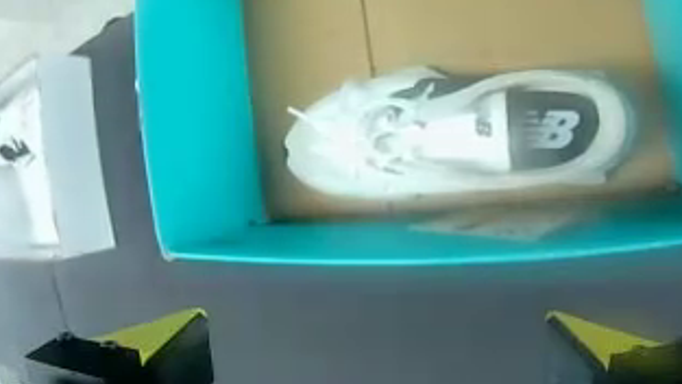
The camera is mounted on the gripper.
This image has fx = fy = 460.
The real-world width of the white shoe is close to 7.8 centimeters.
